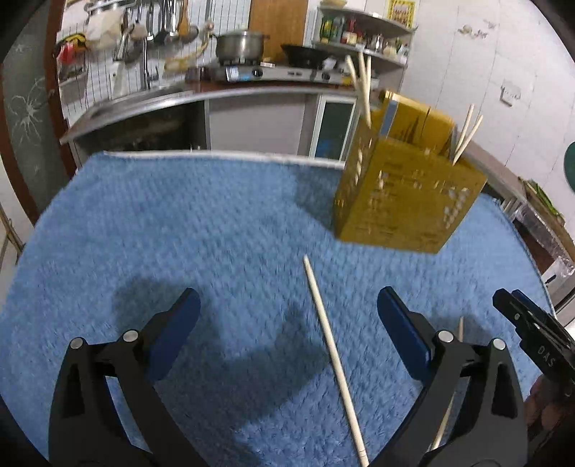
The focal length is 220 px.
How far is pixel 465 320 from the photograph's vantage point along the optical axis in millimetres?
182

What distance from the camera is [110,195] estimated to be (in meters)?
0.248

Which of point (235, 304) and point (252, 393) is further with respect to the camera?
point (235, 304)

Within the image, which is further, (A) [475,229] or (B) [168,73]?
(B) [168,73]

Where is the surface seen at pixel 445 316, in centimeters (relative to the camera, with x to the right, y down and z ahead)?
(17.6, 9.7, 18.6)

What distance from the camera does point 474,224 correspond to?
322mm

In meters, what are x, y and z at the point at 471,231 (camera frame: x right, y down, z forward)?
(0.339, 0.004, 0.305)

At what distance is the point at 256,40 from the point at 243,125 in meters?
0.453

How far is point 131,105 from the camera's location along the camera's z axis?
0.613m

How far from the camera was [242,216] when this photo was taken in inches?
9.98

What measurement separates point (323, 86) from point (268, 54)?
520 millimetres

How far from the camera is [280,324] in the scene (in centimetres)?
17.2

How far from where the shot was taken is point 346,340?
0.547ft

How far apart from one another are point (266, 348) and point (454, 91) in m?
1.760

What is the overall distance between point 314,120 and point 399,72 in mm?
972

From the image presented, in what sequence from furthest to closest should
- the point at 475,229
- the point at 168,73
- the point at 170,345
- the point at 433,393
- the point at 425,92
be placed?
the point at 425,92, the point at 168,73, the point at 475,229, the point at 170,345, the point at 433,393

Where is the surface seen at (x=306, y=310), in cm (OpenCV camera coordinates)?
(1.6, 7.1, 18.4)

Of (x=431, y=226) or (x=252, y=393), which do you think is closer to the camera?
(x=252, y=393)

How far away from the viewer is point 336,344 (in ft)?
0.537

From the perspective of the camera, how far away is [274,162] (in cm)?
34.4

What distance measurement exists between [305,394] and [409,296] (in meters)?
0.147

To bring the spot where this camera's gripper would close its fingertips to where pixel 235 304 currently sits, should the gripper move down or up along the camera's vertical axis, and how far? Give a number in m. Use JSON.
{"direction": "down", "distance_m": 0.030}

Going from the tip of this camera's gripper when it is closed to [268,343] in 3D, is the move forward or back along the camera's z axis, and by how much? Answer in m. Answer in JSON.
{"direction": "forward", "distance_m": 0.029}

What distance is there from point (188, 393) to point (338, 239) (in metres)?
0.214

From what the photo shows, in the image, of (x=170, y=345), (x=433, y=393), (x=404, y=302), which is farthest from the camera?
(x=404, y=302)

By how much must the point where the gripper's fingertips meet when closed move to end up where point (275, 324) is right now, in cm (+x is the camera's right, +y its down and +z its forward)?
(-1.0, 4.4, 4.1)

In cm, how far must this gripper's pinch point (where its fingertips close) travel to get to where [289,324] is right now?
6.2
